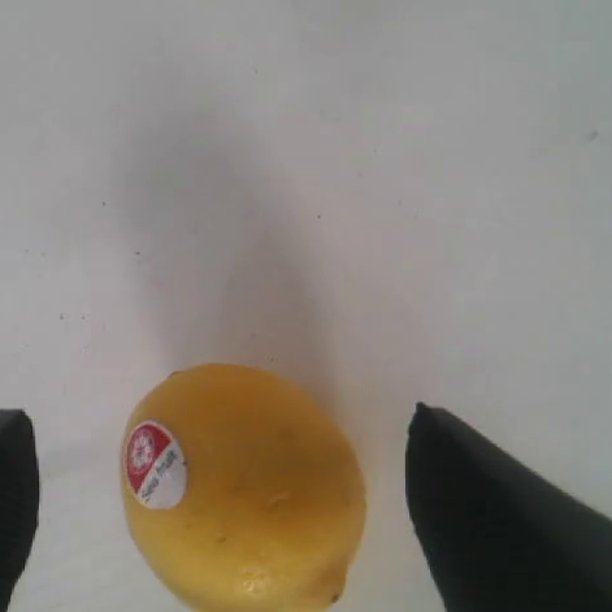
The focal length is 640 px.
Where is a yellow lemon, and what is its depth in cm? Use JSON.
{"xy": [248, 487], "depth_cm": 13.2}
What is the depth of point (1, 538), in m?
0.097
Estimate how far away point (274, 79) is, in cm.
19.8
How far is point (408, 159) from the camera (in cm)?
17.6
